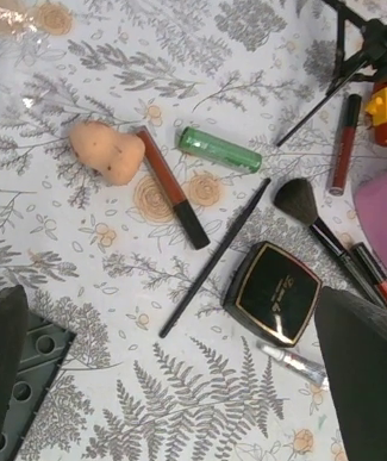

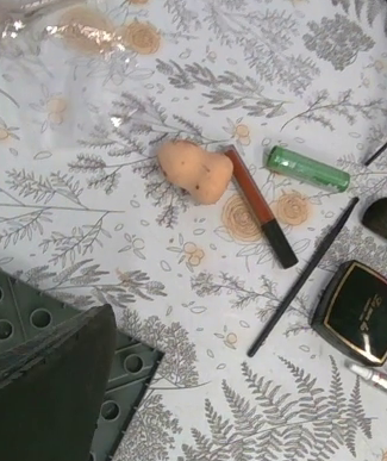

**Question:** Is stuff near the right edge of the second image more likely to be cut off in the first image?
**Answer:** no

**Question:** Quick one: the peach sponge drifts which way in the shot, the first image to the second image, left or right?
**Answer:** right

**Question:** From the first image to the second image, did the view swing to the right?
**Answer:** no

